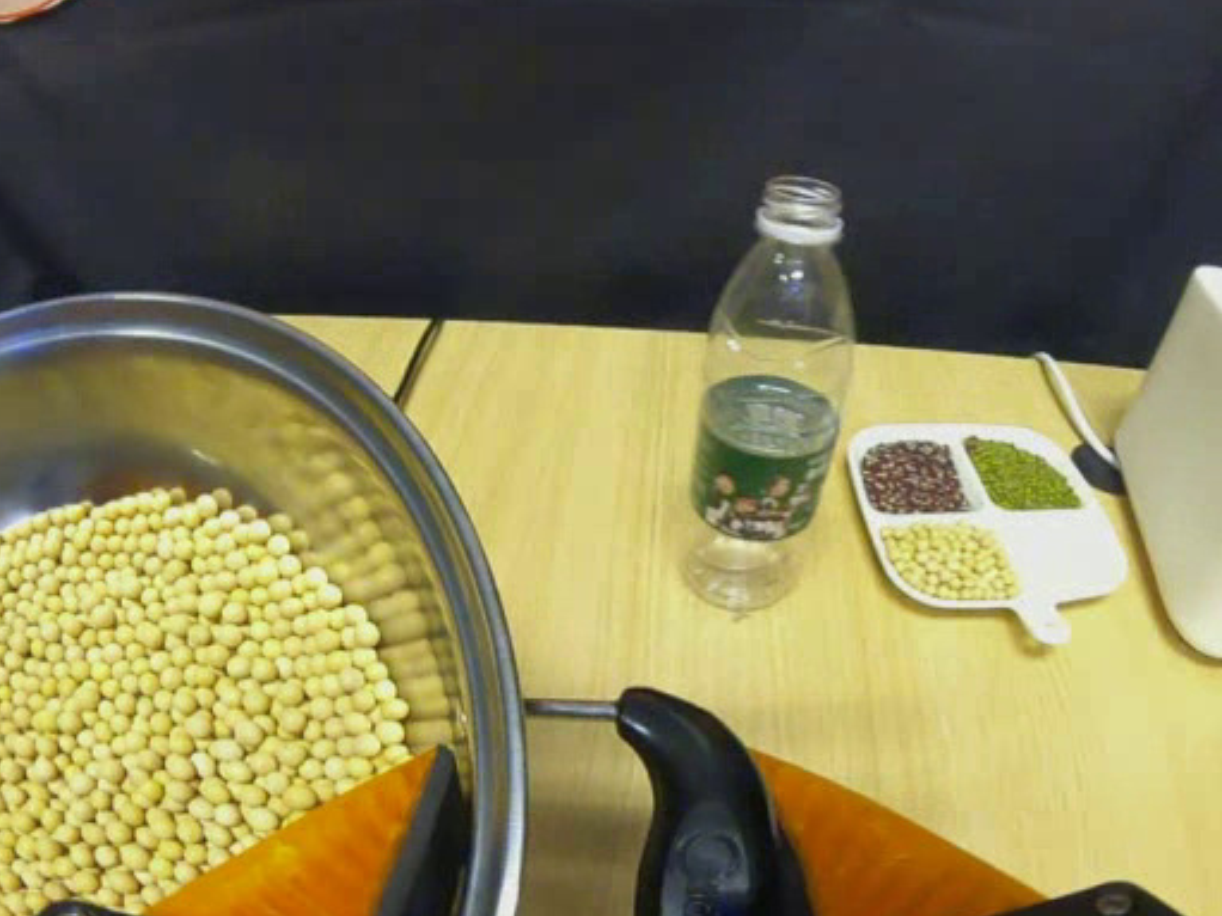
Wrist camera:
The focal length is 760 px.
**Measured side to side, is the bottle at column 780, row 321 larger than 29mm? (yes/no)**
yes

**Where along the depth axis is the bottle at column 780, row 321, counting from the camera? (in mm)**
259mm

